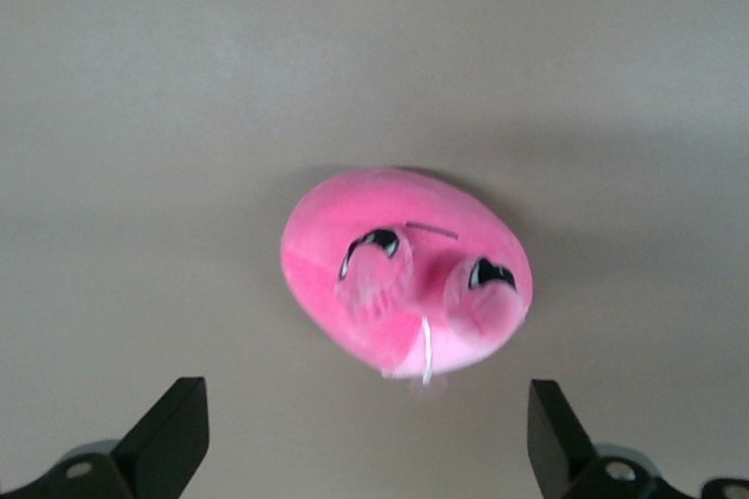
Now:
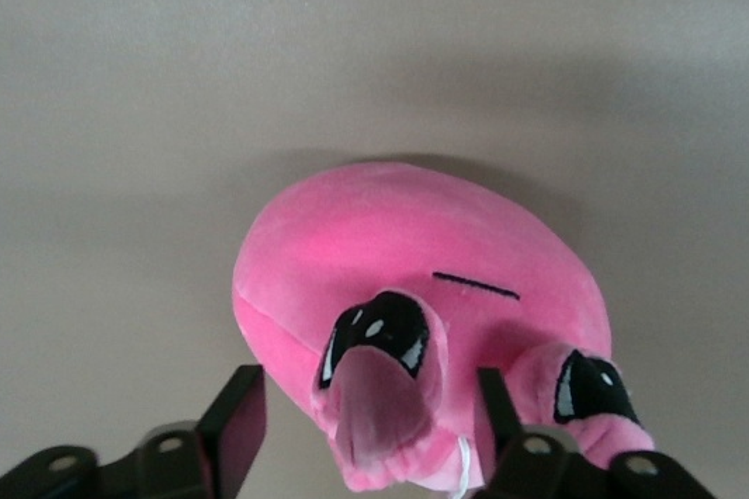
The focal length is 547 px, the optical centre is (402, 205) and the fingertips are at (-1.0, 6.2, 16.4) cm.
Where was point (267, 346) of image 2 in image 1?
[304, 280]
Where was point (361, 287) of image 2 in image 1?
[364, 229]
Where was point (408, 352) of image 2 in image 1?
[387, 246]
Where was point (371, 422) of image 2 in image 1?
[367, 275]
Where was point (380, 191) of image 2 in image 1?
[375, 180]
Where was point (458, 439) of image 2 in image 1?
[422, 321]
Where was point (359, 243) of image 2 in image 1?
[362, 208]
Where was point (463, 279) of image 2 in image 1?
[423, 226]
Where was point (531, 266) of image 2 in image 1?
[467, 221]
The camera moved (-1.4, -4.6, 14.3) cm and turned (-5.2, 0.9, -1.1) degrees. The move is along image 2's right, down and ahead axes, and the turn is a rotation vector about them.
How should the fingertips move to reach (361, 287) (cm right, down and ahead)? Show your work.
Same point in image 1: (364, 229)
Lens distortion: small
With the camera's turn undone = (364, 229) rotated by (5.2, -0.9, 1.1) degrees = (355, 179)
Shift in y = 179 - 287 = -108 px
Pixels from centre = 179 - 205 = -26 px
Depth = (focal length · move down - pixels from centre · move ahead) / shift = (547 · (-4.6) - (-26) · 14.3) / (-108) = (-2516.2 - (-371.8)) / (-108) = -2144.4 / (-108) = 19.9 cm
Right of the camera = (x - centre x) · depth / focal length = (361 - 402) · 19.9 / 547 = -1.5 cm
Down from the camera = (y - centre y) · depth / focal length = (287 - 205) · 19.9 / 547 = 3.0 cm
Offset = (right, down, depth) - fingertips = (-1.5, 3.0, 19.9) - (-1.0, 6.2, 16.4) = (-0.5, -3.2, 3.5) cm
If I closed now, would that point be between the fingertips? no
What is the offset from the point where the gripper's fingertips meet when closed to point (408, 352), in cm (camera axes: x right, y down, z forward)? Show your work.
Same point in image 1: (387, 246)
Lens distortion: small
With the camera's turn undone = (387, 246) rotated by (5.2, -0.9, 1.1) degrees = (378, 196)
Shift in y = 196 - 352 = -156 px
Pixels from centre = 196 - 205 = -9 px
Depth = (focal length · move down - pixels from centre · move ahead) / shift = (547 · (-4.6) - (-9) · 14.3) / (-156) = (-2516.2 - (-128.7)) / (-156) = -2387.5 / (-156) = 15.3 cm
Right of the camera = (x - centre x) · depth / focal length = (408 - 402) · 15.3 / 547 = 0.2 cm
Down from the camera = (y - centre y) · depth / focal length = (352 - 205) · 15.3 / 547 = 4.1 cm
Offset = (right, down, depth) - fingertips = (0.2, 4.1, 15.3) - (-1.0, 6.2, 16.4) = (1.2, -2.1, -1.1) cm
If I closed now, would that point be between the fingertips? no
